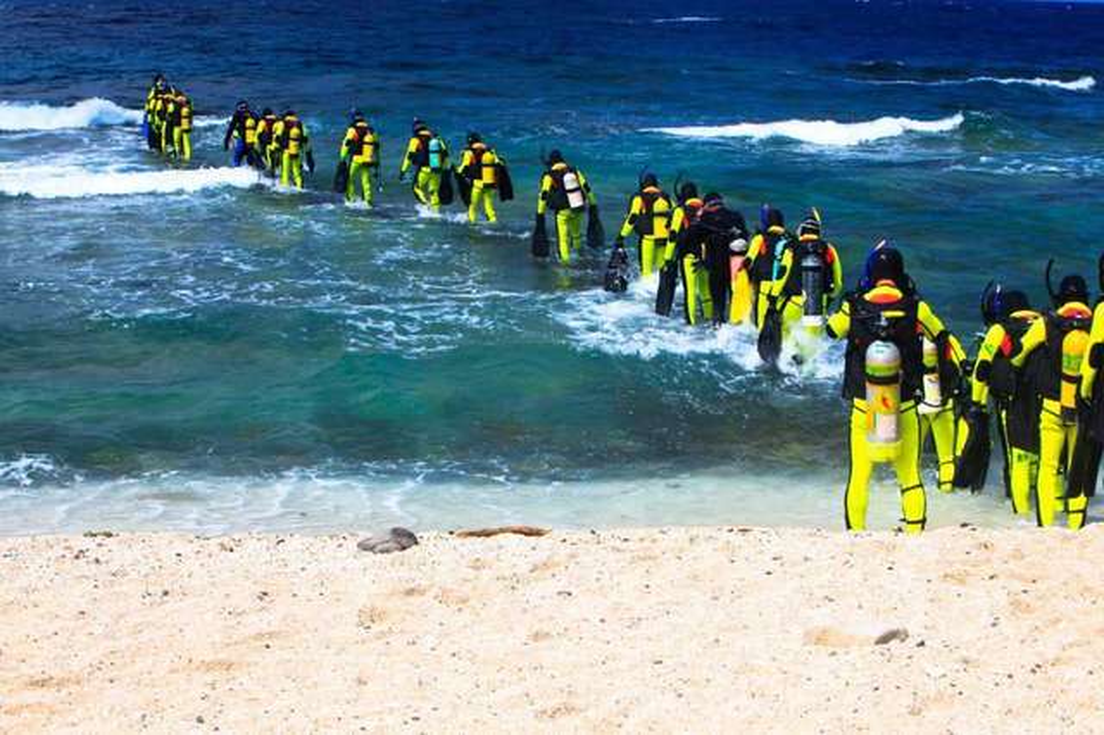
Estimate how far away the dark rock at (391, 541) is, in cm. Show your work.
Opposite edges: (357, 545), (416, 536)
Actual size ≈ 35.8 cm
Size in the image = √((416 − 357)² + (545 − 536)²) = 60 px
Focal length ≈ 1370 px
Depth = focal length × actual size ÷ size in the image = 1370 × 35.8 ÷ 60 = 817.4 cm
